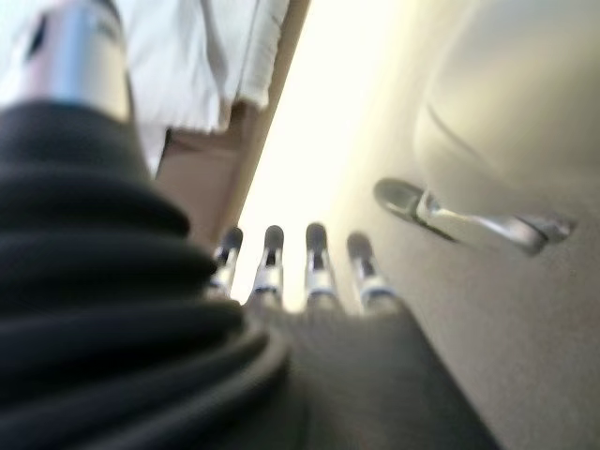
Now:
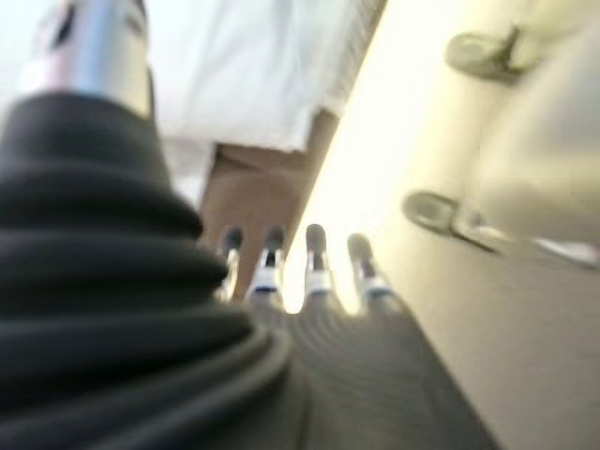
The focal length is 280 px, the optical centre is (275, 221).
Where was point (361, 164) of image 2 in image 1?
[302, 144]
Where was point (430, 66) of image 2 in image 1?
[355, 54]
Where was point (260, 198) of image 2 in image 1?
[204, 174]
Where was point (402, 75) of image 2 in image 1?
[332, 64]
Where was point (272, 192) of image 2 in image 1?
[213, 169]
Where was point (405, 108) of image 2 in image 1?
[336, 92]
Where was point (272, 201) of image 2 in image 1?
[213, 176]
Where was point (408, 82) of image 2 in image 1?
[337, 69]
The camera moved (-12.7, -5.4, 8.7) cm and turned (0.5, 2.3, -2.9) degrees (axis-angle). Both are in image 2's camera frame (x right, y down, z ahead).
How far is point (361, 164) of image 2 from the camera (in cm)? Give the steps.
Same point in image 1: (302, 144)
Lens distortion: small
With the camera's turn undone = (302, 144) rotated by (-0.5, -2.3, 2.9) degrees = (294, 148)
Disparity in x = 294 - 361 = -67 px
Pixels from centre = 294 - 275 = 19 px
Depth = (focal length × move right - pixels from centre × move ahead) / disparity = (280 × (-12.7) - 19 × 8.7) / (-67) = (-3556 - 165.3) / (-67) = -3721.3 / (-67) = 55.5 cm
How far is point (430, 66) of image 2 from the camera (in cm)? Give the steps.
Same point in image 1: (355, 54)
Lens distortion: small
With the camera's turn undone = (355, 54) rotated by (-0.5, -2.3, 2.9) degrees = (351, 63)
Disparity in x = 351 - 430 = -79 px
Pixels from centre = 351 - 275 = 76 px
Depth = (focal length × move right - pixels from centre × move ahead) / disparity = (280 × (-12.7) - 76 × 8.7) / (-79) = (-3556 - 661.2) / (-79) = -4217.2 / (-79) = 53.4 cm
